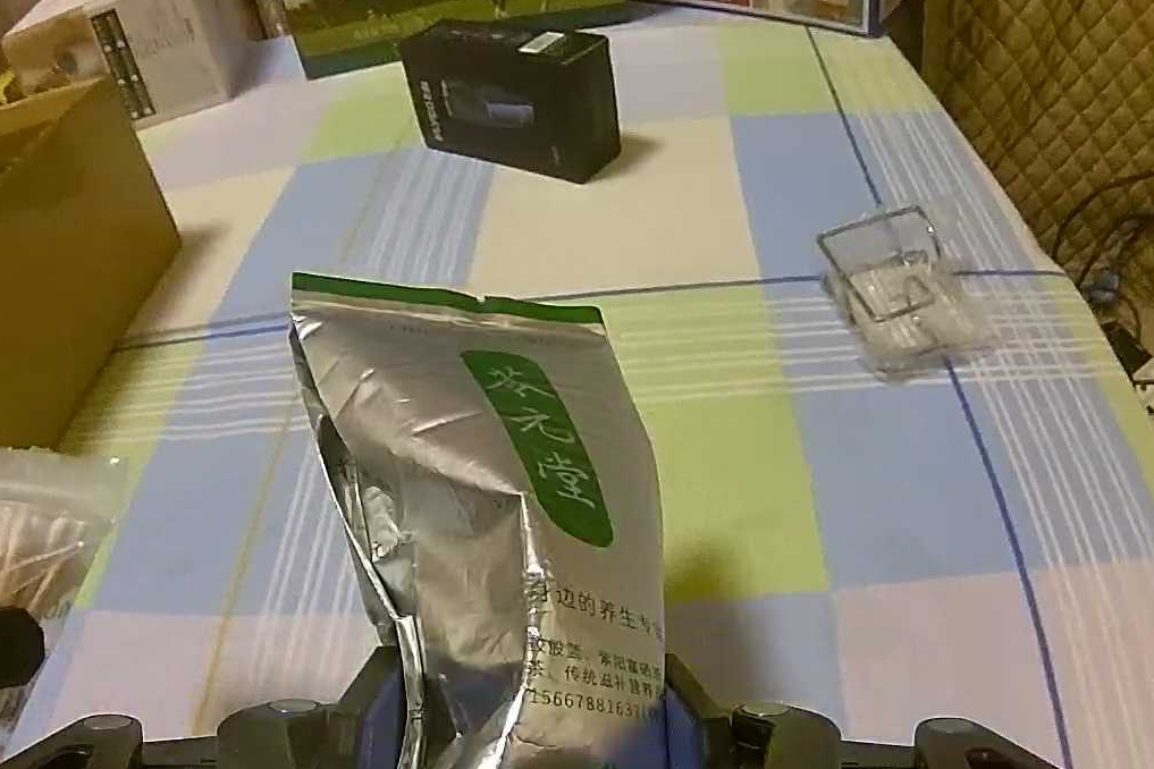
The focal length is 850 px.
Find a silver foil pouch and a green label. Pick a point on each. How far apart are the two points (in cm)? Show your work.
Silver foil pouch: at (481, 438), depth ≈ 12.4 cm
Green label: at (538, 423), depth ≈ 12.9 cm
Difference in the image plane ≈ 0.9 cm
Depth difference = 12.9 − 12.4 = 0.5 cm
Distance = √(difference in the image plane² + depth difference²) = √(0.9² + 0.5²) = 1.0 cm
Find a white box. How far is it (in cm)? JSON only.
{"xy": [153, 18], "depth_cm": 56.6}
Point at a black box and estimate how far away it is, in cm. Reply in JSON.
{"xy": [506, 95], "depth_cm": 44.5}
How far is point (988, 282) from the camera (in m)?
0.36
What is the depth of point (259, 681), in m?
0.29
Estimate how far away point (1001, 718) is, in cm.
23.2
